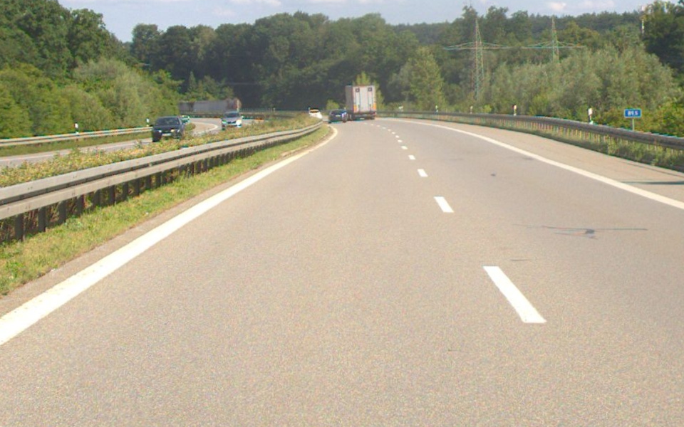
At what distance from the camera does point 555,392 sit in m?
13.0

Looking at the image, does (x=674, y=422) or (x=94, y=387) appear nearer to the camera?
(x=674, y=422)

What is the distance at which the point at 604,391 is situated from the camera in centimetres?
1315

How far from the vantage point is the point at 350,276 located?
21.6 m

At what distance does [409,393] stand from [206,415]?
1410 millimetres

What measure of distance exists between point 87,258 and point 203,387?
10.9 metres

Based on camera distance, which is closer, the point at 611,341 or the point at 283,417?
the point at 283,417

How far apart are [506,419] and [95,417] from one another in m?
1.99

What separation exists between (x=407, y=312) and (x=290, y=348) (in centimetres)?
286

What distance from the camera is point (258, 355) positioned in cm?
1486

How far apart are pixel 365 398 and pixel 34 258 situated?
36.4 ft

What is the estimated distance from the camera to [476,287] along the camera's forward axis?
2016 cm

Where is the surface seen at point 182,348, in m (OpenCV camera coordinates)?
(-0.99, 0.83, 15.26)

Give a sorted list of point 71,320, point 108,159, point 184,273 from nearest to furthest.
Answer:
point 71,320 → point 184,273 → point 108,159

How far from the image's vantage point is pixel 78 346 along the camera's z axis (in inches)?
603

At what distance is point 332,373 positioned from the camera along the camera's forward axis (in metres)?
13.9

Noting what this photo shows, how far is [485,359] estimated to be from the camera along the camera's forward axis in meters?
14.7

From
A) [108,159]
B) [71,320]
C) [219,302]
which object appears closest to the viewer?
[71,320]

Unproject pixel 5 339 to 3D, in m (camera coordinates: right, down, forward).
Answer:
(-2.17, 0.81, 15.83)

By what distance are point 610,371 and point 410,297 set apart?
17.2 ft

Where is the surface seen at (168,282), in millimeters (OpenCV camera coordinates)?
(-1473, 578, 20784)

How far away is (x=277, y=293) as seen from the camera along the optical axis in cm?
1967

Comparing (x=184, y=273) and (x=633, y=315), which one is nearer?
(x=633, y=315)
